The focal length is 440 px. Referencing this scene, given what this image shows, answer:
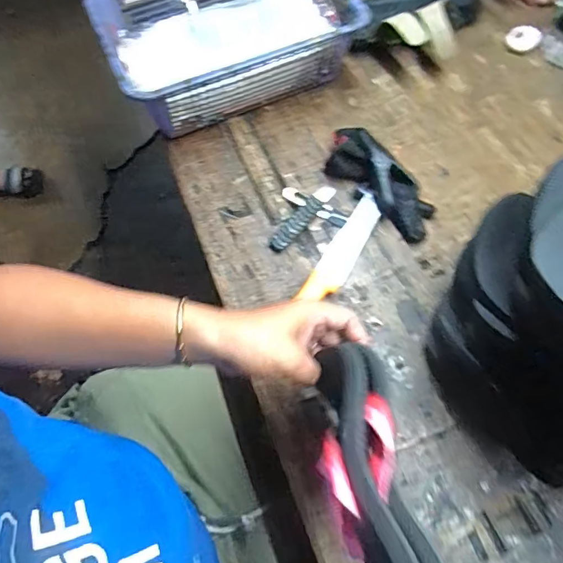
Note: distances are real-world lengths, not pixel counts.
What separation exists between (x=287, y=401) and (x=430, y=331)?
0.609 ft

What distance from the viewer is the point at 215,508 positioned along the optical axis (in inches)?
19.72

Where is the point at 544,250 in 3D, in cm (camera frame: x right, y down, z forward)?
(19.1, -2.4, 32.2)

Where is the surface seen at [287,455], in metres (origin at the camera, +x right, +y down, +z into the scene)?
(0.006, 0.182, 0.485)

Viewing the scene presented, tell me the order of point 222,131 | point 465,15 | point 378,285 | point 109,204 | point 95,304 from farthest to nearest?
point 109,204
point 465,15
point 222,131
point 378,285
point 95,304

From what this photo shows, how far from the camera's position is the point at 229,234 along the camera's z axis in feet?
1.907

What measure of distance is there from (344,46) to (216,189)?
0.294m

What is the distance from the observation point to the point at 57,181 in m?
1.513

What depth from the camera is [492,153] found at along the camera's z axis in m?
0.639

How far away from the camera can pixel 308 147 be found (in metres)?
0.635

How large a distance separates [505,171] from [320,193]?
277mm

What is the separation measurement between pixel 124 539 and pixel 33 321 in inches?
6.92

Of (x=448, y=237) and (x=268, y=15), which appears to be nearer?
(x=448, y=237)

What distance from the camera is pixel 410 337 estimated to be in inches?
20.62

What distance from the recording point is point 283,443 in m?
0.488

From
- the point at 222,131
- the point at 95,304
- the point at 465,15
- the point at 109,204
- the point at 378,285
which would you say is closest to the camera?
the point at 95,304

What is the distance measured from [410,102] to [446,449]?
19.62 inches

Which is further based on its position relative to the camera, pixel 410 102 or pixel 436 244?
pixel 410 102

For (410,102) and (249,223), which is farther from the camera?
(410,102)

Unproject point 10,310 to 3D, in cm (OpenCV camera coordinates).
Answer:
(-21.6, 2.2, 34.7)

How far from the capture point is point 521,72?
698 mm

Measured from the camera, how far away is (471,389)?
1.609 ft

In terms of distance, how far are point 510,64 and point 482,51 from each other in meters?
0.051
